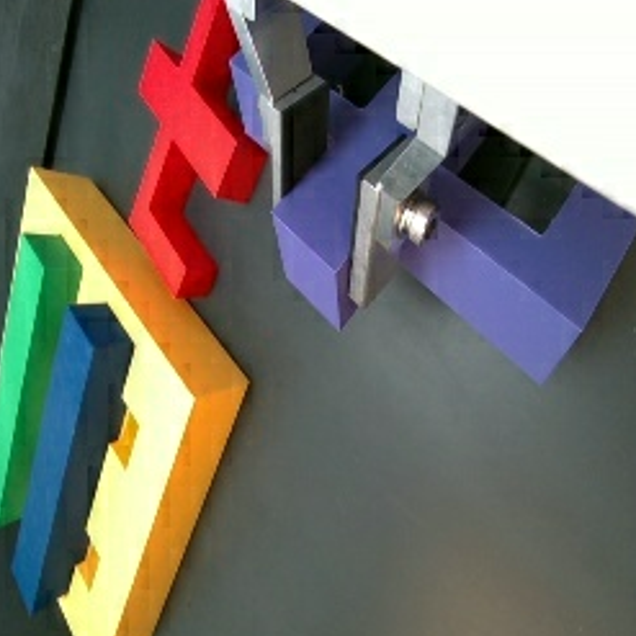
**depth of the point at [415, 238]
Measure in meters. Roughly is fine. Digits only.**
0.13

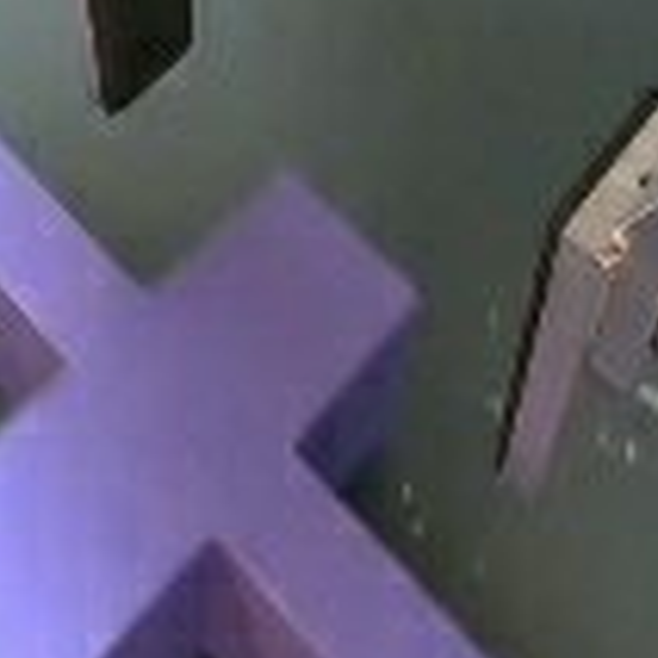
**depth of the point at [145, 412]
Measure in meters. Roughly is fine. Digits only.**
0.14

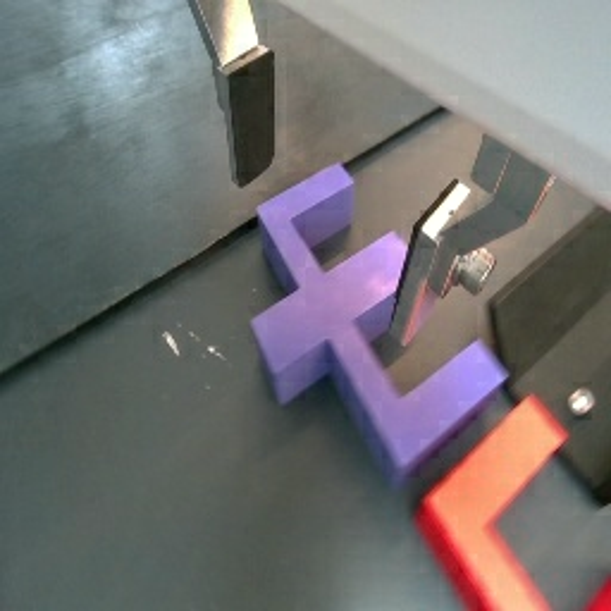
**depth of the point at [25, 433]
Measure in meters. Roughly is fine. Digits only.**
0.22

